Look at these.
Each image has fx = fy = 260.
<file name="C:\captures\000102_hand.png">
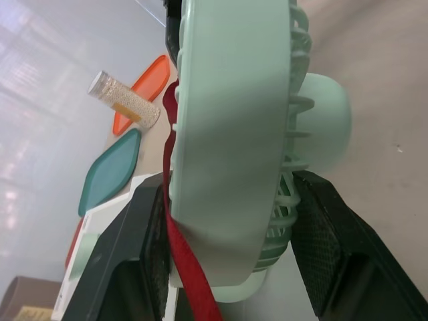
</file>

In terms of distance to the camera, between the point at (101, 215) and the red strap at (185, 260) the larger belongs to the point at (101, 215).
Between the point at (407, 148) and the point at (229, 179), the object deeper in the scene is the point at (407, 148).
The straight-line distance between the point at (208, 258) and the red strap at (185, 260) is 11 mm.
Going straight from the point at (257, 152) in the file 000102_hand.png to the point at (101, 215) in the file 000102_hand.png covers 347 mm.
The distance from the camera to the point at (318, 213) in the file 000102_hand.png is 66 mm.
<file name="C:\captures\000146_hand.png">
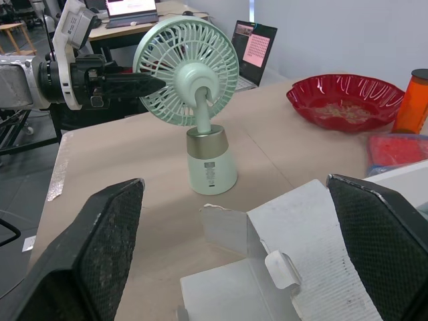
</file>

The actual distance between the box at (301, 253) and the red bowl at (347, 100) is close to 507 mm.
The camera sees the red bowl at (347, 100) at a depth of 608 mm.
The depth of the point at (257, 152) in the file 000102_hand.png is 60 mm.
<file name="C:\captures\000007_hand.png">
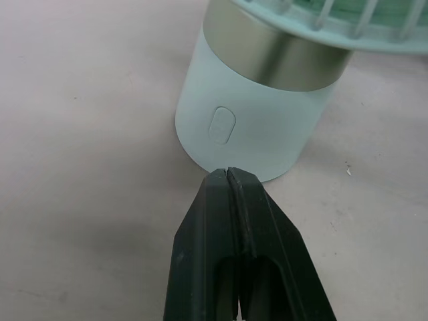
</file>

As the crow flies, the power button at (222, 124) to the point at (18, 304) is 107 mm.
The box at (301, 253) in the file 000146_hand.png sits 216 mm from the camera.
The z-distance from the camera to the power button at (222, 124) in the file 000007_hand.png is 120 mm.
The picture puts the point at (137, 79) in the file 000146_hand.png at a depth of 313 mm.
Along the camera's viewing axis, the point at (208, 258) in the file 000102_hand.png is 70 mm out.
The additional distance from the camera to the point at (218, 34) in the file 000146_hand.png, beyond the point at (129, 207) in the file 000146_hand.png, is 243 mm.
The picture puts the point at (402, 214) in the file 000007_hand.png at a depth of 146 mm.
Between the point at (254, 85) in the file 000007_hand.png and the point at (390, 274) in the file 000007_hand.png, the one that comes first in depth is the point at (254, 85) in the file 000007_hand.png.
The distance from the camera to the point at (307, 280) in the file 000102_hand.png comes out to 73 mm.
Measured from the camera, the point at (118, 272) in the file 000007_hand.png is 104 mm away.
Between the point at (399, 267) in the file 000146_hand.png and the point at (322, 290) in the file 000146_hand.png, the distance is 149 mm.
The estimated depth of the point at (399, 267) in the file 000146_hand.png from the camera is 63 mm.
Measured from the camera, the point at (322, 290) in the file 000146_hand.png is 191 mm away.
